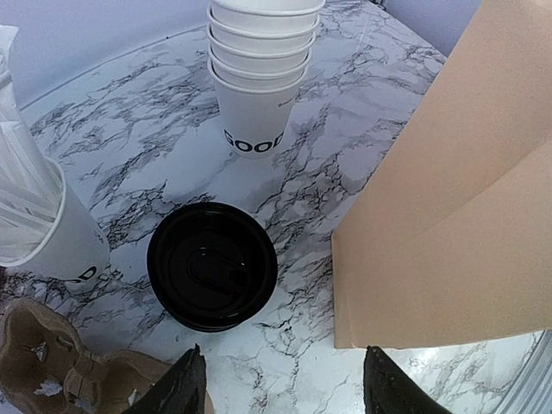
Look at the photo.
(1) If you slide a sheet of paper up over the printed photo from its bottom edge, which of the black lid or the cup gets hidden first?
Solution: the black lid
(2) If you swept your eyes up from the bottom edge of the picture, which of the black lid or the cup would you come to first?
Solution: the black lid
